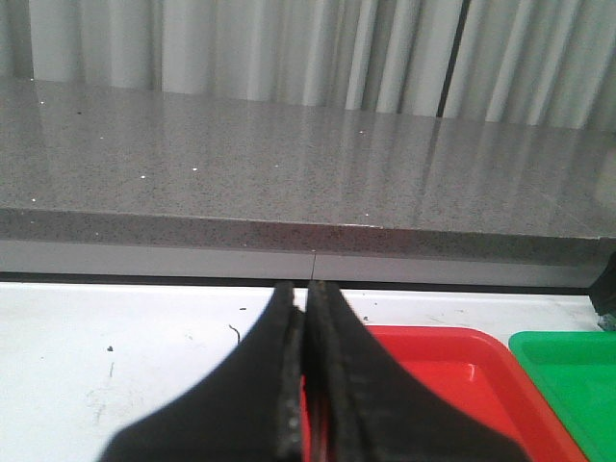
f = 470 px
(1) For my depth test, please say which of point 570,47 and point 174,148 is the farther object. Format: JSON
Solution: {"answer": "point 570,47"}
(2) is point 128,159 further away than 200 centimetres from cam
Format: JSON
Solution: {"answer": false}
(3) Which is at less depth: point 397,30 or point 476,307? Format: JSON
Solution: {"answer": "point 476,307"}
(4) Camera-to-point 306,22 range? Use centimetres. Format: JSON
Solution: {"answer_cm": 103}
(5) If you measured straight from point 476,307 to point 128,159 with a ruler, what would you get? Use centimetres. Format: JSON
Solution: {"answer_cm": 53}
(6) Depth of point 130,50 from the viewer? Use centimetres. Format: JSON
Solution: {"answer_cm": 106}
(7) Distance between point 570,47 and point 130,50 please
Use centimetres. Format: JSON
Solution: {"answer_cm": 102}
